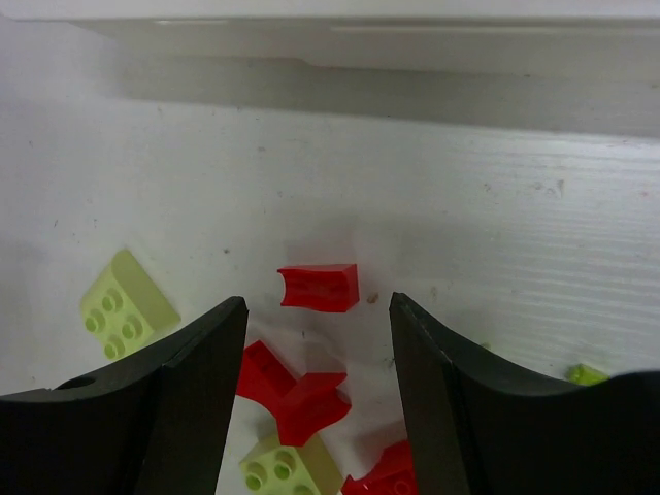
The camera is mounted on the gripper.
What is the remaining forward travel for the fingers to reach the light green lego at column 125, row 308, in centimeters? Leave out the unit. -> 2
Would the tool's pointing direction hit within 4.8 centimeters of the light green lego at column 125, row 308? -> nope
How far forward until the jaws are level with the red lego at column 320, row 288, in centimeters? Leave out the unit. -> 1
